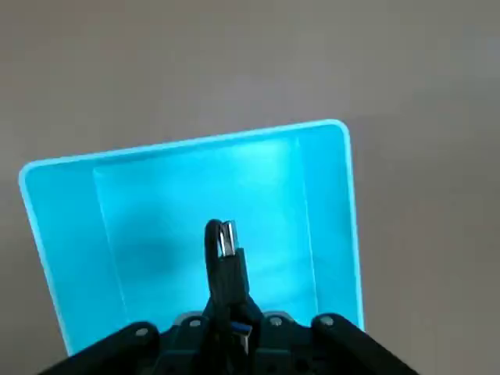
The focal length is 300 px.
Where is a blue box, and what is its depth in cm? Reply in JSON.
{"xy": [119, 218], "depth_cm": 31.2}
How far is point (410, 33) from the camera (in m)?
0.32
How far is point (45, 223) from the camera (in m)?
0.23
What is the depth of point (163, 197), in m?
0.31
